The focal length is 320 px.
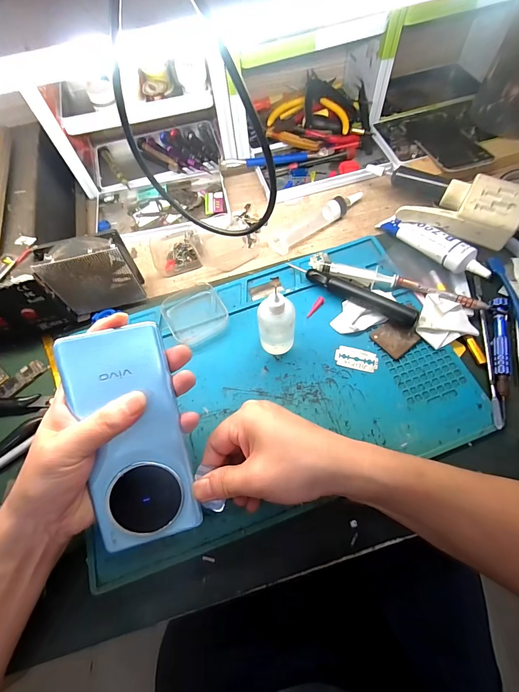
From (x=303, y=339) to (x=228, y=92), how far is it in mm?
321

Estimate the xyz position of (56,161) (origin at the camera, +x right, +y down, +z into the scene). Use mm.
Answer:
(-263, -239, 412)

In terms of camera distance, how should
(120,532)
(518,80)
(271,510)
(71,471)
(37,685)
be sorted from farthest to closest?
(37,685), (518,80), (271,510), (120,532), (71,471)

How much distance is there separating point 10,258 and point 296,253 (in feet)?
0.99

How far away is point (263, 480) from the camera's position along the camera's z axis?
215 mm

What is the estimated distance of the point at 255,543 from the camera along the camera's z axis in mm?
269

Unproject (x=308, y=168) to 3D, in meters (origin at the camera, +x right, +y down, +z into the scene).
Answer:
(0.070, -0.256, 0.460)

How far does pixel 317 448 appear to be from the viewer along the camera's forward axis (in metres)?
0.22

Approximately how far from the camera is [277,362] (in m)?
0.33

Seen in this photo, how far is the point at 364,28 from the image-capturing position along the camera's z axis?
0.38 m

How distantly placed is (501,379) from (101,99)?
0.53 metres

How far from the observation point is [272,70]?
463 mm

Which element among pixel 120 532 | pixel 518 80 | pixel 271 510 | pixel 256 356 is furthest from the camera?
pixel 518 80

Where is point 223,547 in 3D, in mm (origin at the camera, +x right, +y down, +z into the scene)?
(-31, 169, 266)

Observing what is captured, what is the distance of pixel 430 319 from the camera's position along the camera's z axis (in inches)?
13.02

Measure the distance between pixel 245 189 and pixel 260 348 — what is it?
0.25 meters

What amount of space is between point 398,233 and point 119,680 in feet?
4.09

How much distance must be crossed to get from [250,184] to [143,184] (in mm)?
155

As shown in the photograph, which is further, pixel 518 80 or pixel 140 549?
pixel 518 80

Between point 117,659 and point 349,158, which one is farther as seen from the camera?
point 117,659

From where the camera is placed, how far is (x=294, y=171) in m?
0.46

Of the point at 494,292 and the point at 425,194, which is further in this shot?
the point at 425,194

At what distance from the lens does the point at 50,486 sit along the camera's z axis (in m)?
0.21
